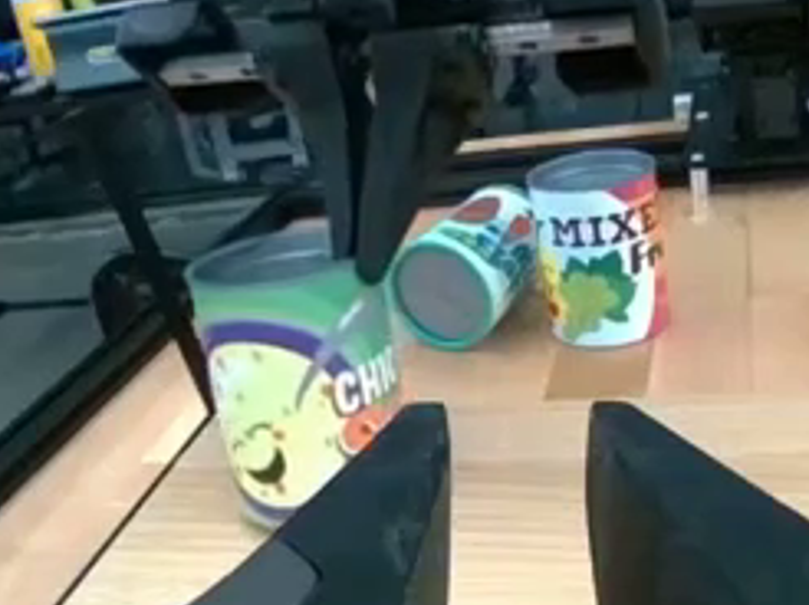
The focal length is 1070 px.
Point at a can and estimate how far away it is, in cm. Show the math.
Location: (291, 314)
Edges: (214, 391), (394, 354)
Span in the image = √((394 - 214)² + (391 - 354)²) = 184 px
Actual span ≈ 6.3 cm
Depth = focal length · actual span / span in the image = 1070 · 6.3 / 184 = 36.6 cm
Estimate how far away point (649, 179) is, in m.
0.52
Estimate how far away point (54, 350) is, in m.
3.03
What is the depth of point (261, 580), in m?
0.07
